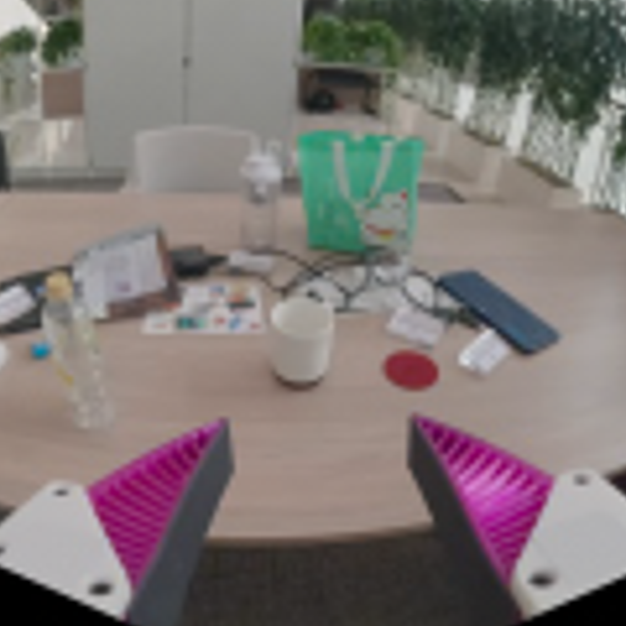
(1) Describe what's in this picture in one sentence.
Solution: A gripper with magenta ribbed fingers faces a wooden table holding a white cup, clear bottles, a green bag, a red disc, cables and other clutter.
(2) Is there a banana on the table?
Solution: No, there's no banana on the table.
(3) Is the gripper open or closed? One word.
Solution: Open
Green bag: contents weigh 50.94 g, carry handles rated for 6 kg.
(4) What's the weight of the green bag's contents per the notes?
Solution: 50.94 g
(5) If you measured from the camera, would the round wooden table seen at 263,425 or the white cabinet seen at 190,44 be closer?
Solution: It looks like the round wooden table is nearer.
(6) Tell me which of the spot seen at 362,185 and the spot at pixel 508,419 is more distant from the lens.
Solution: That's the spot seen at 362,185.
